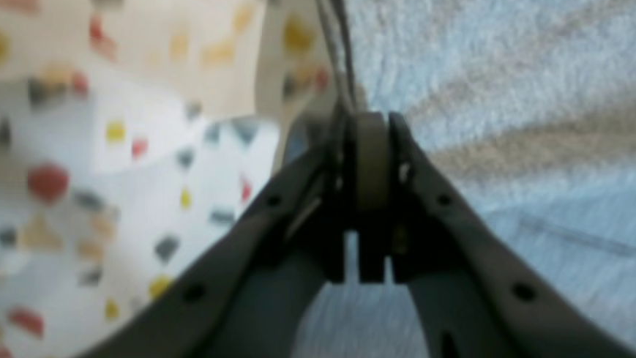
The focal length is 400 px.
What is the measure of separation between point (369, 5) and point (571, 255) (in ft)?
0.54

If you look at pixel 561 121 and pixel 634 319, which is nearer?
pixel 561 121

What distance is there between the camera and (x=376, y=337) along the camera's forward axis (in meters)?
0.20

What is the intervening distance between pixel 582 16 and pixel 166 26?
16.6 centimetres

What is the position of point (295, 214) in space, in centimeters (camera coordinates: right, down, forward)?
(-0.5, 0.8, 8.7)

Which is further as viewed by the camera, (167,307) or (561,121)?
(561,121)

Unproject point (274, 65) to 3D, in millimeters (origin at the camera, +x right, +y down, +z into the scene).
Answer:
(-16, -44, 154)

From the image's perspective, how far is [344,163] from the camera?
10.4cm

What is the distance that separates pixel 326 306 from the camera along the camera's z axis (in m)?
0.19

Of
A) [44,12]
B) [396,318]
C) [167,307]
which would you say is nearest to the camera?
[167,307]

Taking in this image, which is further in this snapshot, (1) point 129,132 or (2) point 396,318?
(2) point 396,318

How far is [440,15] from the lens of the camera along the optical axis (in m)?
0.14

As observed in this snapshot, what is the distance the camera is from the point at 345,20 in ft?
0.47

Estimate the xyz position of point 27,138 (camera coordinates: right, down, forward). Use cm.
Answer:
(-10.1, -1.5, 15.1)

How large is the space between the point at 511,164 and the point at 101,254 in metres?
0.17

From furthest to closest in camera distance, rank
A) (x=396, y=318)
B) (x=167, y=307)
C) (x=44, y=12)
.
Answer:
(x=396, y=318) → (x=44, y=12) → (x=167, y=307)

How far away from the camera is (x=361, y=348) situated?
0.654ft

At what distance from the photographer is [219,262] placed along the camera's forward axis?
0.242 ft

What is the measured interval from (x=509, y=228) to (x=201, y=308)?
168mm

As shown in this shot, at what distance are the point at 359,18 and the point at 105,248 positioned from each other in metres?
0.13

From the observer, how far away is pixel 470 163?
0.17 meters

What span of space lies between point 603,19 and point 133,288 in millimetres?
229

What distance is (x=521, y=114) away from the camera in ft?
0.54
